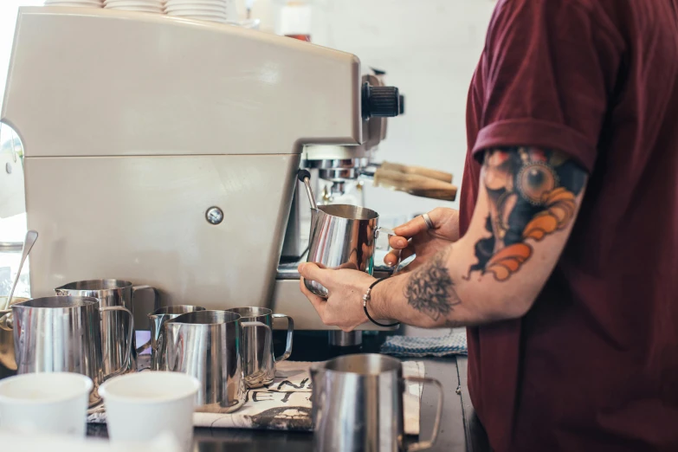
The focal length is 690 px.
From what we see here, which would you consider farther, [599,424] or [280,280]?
[280,280]

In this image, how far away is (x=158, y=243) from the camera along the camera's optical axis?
1.18 meters

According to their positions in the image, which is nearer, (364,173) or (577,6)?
(577,6)

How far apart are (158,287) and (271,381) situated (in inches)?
10.8

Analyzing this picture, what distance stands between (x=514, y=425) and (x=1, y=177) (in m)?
1.08

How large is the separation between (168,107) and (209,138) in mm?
85

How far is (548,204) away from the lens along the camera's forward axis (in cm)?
71

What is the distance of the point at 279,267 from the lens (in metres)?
1.25

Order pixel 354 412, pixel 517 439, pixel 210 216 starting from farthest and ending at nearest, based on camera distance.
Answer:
pixel 210 216 > pixel 517 439 > pixel 354 412

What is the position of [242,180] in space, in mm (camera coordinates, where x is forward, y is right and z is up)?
(1149, -162, 76)

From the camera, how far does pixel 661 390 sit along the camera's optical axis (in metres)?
0.78

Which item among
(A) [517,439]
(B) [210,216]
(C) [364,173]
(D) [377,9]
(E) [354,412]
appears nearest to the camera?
(E) [354,412]

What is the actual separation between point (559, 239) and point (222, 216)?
2.02 feet

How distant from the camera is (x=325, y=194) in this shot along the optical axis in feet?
5.83

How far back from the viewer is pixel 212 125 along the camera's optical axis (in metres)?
1.14

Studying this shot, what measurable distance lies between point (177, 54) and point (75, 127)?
0.21 meters

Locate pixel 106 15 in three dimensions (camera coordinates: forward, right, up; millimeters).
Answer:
(1135, -383, 348)

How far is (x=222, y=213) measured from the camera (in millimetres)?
1162

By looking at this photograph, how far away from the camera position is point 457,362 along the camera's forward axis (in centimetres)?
125

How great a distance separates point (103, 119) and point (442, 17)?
7.61 ft

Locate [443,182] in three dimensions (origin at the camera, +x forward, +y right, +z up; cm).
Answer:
(142, 22, 9)

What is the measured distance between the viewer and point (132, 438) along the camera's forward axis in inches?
26.0

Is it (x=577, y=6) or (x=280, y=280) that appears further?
(x=280, y=280)
